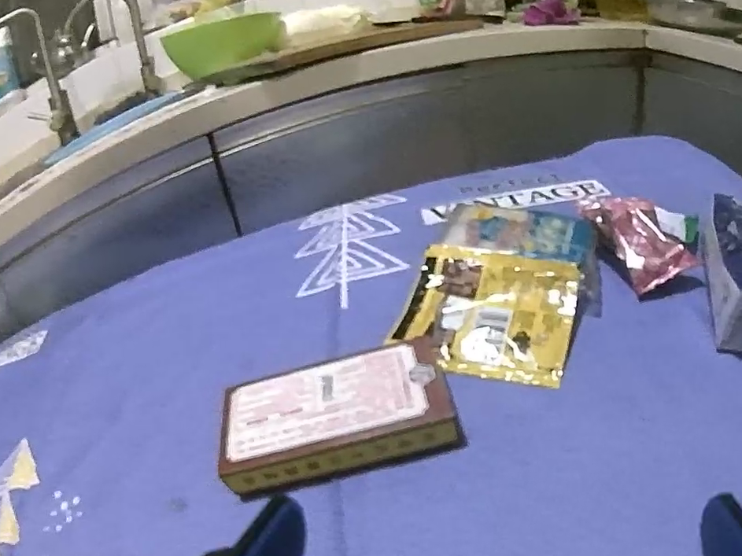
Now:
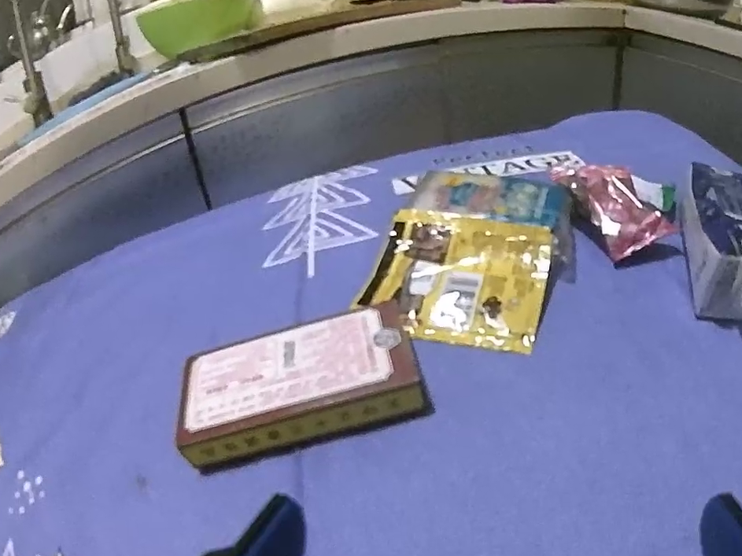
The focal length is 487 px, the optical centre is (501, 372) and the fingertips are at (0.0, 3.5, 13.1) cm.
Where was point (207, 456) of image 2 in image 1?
[248, 484]
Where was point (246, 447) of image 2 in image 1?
[286, 476]
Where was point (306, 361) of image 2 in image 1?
[344, 395]
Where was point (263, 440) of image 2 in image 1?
[302, 469]
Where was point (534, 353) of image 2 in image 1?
[562, 387]
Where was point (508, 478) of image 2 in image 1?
[536, 508]
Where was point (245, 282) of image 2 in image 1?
[278, 311]
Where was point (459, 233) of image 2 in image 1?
[489, 268]
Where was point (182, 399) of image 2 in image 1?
[222, 430]
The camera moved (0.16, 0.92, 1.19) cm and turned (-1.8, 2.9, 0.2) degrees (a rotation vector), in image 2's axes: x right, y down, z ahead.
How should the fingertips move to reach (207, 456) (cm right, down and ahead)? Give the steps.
In image 1: (248, 484)
Lens distortion: too large to triangulate
Depth ≈ 19.4 cm
Right of the camera ≈ -13.7 cm
Down from the camera ≈ 3.9 cm
From the fingertips = (right, down, depth) - fingertips = (-13.7, 3.9, 19.4) - (0.0, 3.5, 13.1) = (-13.7, 0.4, 6.3) cm
Is that point where the fingertips would close? no
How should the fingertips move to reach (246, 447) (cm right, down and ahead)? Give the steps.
In image 1: (286, 476)
Lens distortion: too large to triangulate
Depth ≈ 20.0 cm
Right of the camera ≈ -11.7 cm
Down from the camera ≈ 3.4 cm
From the fingertips = (right, down, depth) - fingertips = (-11.7, 3.4, 20.0) - (0.0, 3.5, 13.1) = (-11.7, -0.1, 6.9) cm
Is that point where the fingertips would close? no
